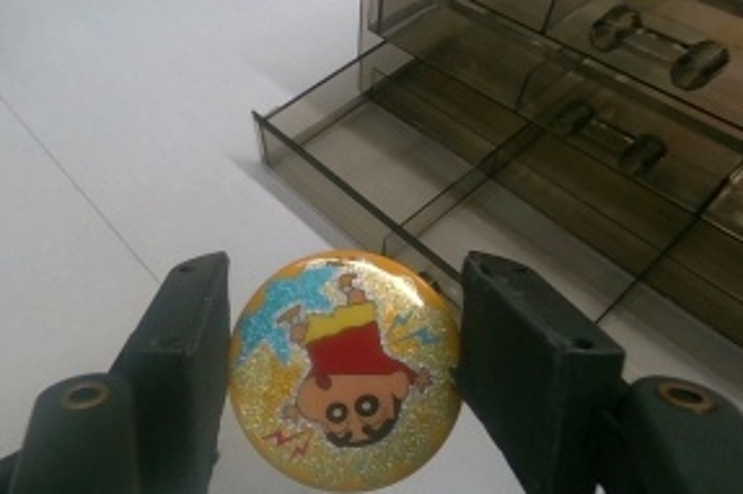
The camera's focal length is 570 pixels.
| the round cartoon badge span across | 0.03 metres. |
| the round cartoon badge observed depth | 0.09 metres. |
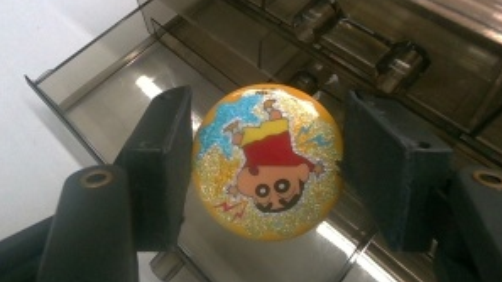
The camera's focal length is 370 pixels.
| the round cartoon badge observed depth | 0.09 metres. |
